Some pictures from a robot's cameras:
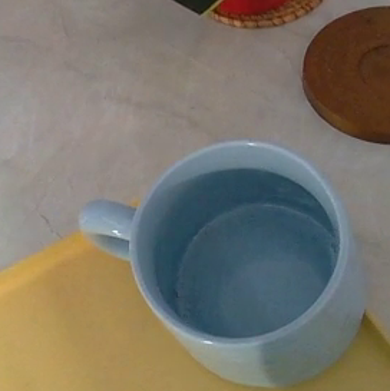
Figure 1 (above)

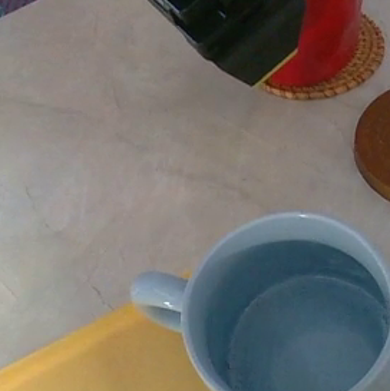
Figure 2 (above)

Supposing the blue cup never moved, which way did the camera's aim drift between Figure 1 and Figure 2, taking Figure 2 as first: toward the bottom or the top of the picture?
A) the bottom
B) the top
A) the bottom
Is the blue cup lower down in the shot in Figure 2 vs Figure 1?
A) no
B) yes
B) yes
